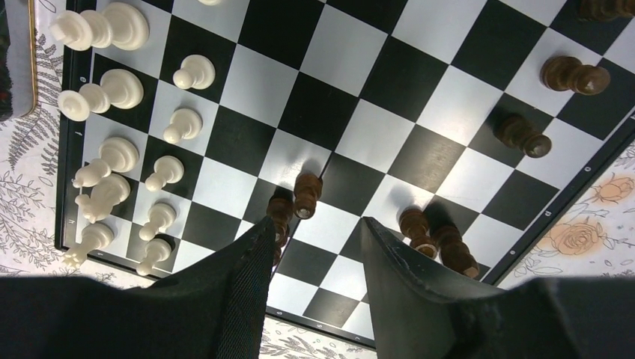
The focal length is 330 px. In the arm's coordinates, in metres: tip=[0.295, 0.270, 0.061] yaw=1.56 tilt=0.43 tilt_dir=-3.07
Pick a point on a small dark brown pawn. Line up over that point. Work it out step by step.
Small dark brown pawn: pixel (307, 190)
Spot straight below the gripper: (321, 195)
Gap right in the image ≈ -0.007 m
Gap up in the image ≈ 0.003 m
Image right, in the arm's axes = (cos(yaw), sin(yaw)) = (cos(1.56), sin(1.56)) = (0.011, 1.000)
Image up, in the arm's axes = (-sin(yaw), cos(yaw)) = (-1.000, 0.011)
Move = gap right · image right + gap up · image up = -0.007 · (0.011, 1.000) + 0.003 · (-1.000, 0.011) = (-0.003, -0.007) m
New position = tip + move = (0.295, 0.270) + (-0.003, -0.007) = (0.292, 0.263) m
Distance to move = √((-0.003)² + (-0.007)²) = 0.008 m
Lined up already (within 0.02 m)? 0.008 < 0.02, so yes
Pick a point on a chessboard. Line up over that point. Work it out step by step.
Chessboard: pixel (365, 89)
Spot straight below the gripper: (321, 195)
Gap right in the image ≈ 0.022 m
Gap up in the image ≈ 0.053 m
Image right, in the arm's axes = (cos(yaw), sin(yaw)) = (cos(1.56), sin(1.56)) = (0.011, 1.000)
Image up, in the arm's axes = (-sin(yaw), cos(yaw)) = (-1.000, 0.011)
Move = gap right · image right + gap up · image up = 0.022 · (0.011, 1.000) + 0.053 · (-1.000, 0.011) = (-0.053, 0.023) m
New position = tip + move = (0.295, 0.270) + (-0.053, 0.023) = (0.242, 0.293) m
Distance to move = √((-0.053)² + 0.023²) = 0.058 m
Lined up already (within 0.02 m)? 0.058 ≥ 0.02, so no
